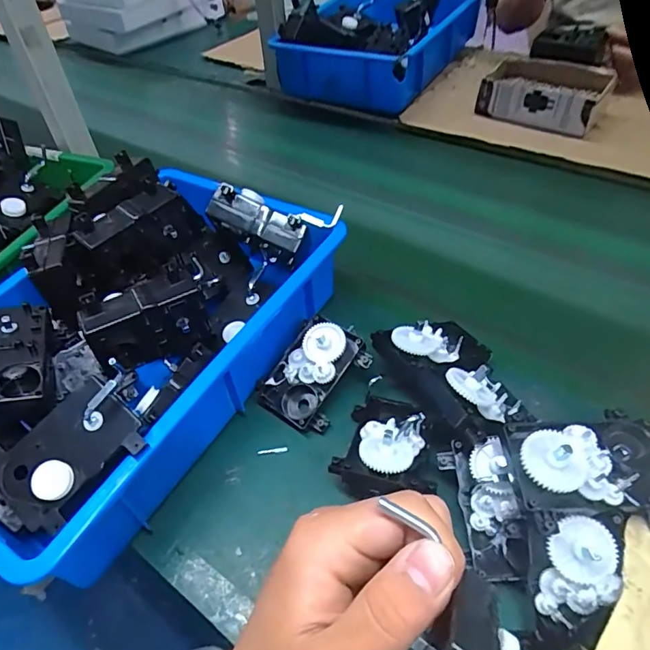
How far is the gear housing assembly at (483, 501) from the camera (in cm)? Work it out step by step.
Edges: (455, 441), (506, 583)
Real size ≈ 11.3 cm
Apparent size = √((506 - 455)² + (583 - 441)²) = 151 px
Focal length ≈ 490 px
Depth = focal length · real size / apparent size = 490 · 11.3 / 151 = 36.7 cm
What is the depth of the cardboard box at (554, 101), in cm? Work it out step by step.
Edges: (482, 80), (606, 104)
Real size ≈ 20.7 cm
Apparent size = √((606 - 482)² + (104 - 80)²) = 126 px
Depth = focal length · real size / apparent size = 490 · 20.7 / 126 = 80.5 cm
